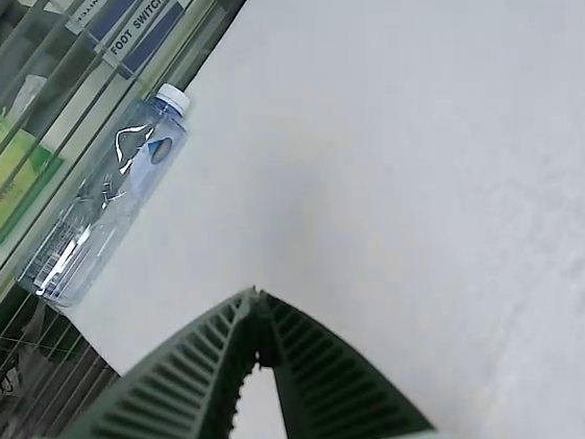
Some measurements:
**Question:** Find the depth of the point at (358, 421).
**Answer:** 89mm

**Question:** Work out which of the point at (49, 118) and the point at (299, 173) is closer to the camera.
**Answer:** the point at (299, 173)

**Question:** The point at (176, 358) and the point at (516, 170): which of them is farther from the lens?
**Answer:** the point at (516, 170)

**Question:** Find the depth of the point at (316, 80).
**Answer:** 436mm

**Question:** How far is the point at (171, 67) from me, looking through this camera?
**Answer:** 542mm

**Question:** Tell me the distance between the point at (171, 67) and the point at (49, 118).
**Answer:** 144mm

